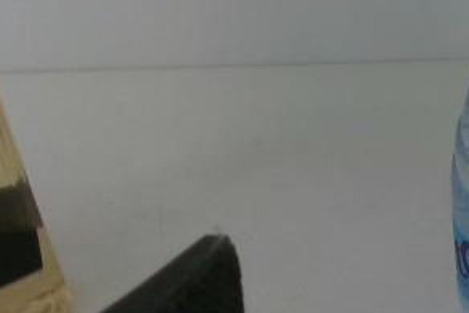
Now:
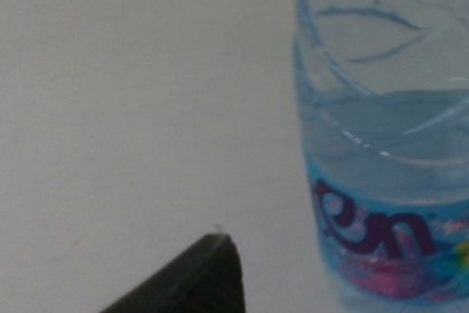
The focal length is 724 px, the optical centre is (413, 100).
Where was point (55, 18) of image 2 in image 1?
[263, 151]
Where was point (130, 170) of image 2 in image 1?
[328, 249]
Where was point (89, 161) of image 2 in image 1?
[301, 242]
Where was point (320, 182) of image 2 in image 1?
[464, 242]
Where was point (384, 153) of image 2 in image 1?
out of view
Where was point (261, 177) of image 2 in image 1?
[412, 255]
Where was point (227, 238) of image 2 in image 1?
on the gripper
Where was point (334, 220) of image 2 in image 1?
out of view
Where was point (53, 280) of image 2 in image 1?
[292, 310]
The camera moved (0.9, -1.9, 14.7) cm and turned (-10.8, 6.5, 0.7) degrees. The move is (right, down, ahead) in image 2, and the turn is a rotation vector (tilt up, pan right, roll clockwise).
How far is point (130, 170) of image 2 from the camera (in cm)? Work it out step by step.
In image 1: (328, 249)
Lens distortion: small
With the camera's turn undone = (328, 249) rotated by (10.8, -6.5, -0.7) degrees = (247, 113)
Shift in x = 247 − 130 = 117 px
Pixels from centre = 247 − 413 = -166 px
Depth = (focal length × move right − pixels from centre × move ahead) / shift = (724 × 0.9 − (-166) × 14.7) / 117 = (651.6 − (-2440.2)) / 117 = 3091.8 / 117 = 26.4 cm
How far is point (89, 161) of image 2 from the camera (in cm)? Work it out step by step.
In image 1: (301, 242)
Lens distortion: small
With the camera's turn undone = (301, 242) rotated by (10.8, -6.5, -0.7) degrees = (219, 107)
Shift in x = 219 − 89 = 130 px
Pixels from centre = 219 − 413 = -194 px
Depth = (focal length × move right − pixels from centre × move ahead) / shift = (724 × 0.9 − (-194) × 14.7) / 130 = (651.6 − (-2851.8)) / 130 = 3503.4 / 130 = 26.9 cm
